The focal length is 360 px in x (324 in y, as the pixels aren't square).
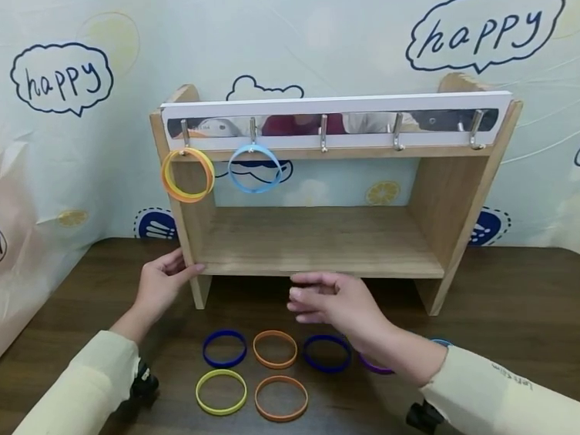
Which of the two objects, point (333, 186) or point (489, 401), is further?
point (333, 186)

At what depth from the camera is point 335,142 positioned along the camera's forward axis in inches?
16.80

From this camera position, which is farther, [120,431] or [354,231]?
[354,231]

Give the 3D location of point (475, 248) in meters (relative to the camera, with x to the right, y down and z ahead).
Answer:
(0.380, 0.073, 0.800)

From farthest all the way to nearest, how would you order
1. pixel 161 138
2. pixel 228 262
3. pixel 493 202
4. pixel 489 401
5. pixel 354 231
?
1. pixel 493 202
2. pixel 354 231
3. pixel 228 262
4. pixel 161 138
5. pixel 489 401

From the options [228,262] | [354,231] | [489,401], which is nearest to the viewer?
[489,401]

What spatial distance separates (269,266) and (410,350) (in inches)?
9.82

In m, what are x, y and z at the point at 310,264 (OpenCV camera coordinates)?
(0.032, 0.082, 0.572)

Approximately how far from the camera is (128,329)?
44.6 centimetres

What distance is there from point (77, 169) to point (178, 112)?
33.9cm

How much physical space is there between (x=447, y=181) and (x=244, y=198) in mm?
353

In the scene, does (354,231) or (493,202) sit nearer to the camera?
(354,231)

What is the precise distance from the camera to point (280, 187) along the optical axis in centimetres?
70.3

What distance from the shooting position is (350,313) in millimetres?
394

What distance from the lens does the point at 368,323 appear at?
38.9 cm

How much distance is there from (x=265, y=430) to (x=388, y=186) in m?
0.493

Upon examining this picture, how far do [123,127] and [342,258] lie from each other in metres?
0.439

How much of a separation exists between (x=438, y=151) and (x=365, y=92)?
0.708ft

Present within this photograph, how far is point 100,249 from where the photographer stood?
0.769 meters

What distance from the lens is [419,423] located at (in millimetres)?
401

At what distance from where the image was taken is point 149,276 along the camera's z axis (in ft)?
1.683

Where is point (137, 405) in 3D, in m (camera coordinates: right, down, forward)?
(-0.198, 0.273, 0.448)

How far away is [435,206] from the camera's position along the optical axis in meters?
0.595
